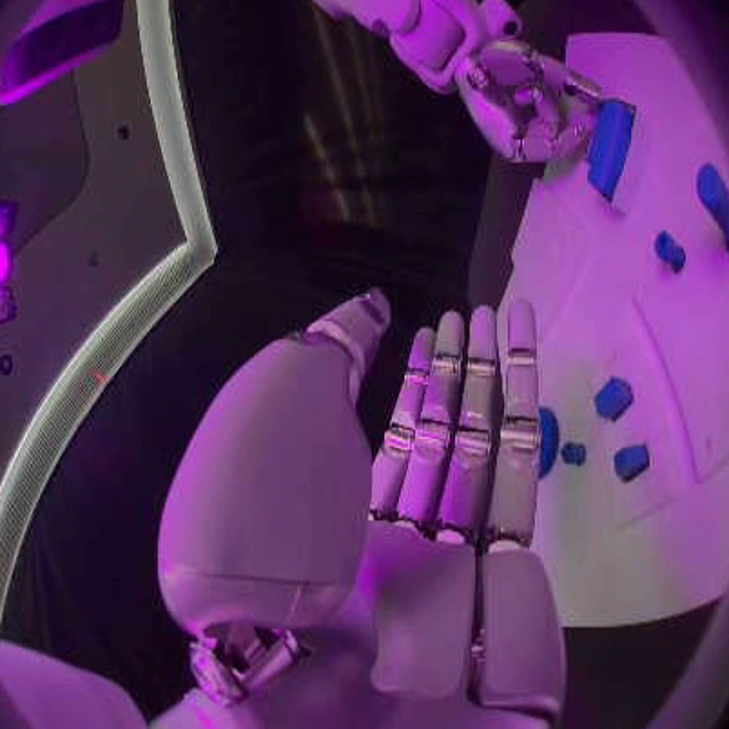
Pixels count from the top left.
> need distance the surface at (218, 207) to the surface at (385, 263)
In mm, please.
1084
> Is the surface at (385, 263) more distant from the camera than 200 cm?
No.
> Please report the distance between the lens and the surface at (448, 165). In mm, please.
761
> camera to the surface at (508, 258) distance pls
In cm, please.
36.5
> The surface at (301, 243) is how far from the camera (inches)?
46.9
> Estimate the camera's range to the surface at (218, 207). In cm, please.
124.1
